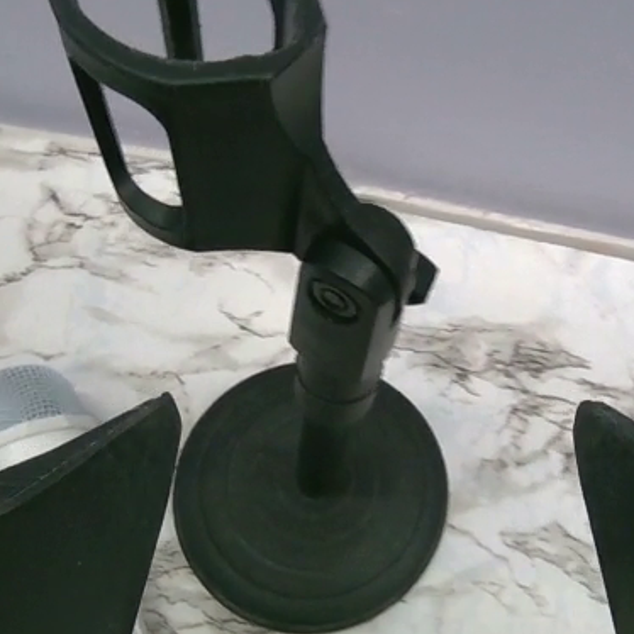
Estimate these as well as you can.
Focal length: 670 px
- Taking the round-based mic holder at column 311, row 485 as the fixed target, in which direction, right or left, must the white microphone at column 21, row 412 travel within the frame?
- Right
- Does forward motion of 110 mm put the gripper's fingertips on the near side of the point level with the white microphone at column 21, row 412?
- No
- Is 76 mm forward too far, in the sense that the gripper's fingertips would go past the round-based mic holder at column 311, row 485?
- Yes
